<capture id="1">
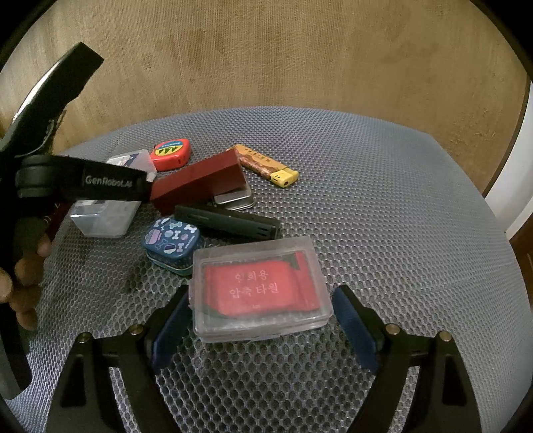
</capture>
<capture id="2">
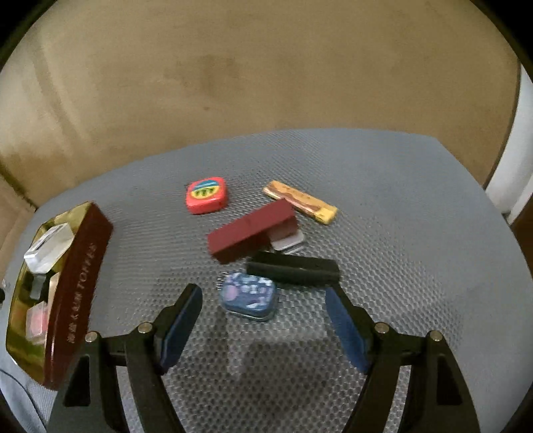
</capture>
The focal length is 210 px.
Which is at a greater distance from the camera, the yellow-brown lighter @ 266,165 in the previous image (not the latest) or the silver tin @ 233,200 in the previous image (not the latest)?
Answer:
The yellow-brown lighter.
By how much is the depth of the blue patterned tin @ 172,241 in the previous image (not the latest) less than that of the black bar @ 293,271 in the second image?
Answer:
27 millimetres.
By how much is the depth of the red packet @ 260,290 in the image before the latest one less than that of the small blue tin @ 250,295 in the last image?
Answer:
37 millimetres.
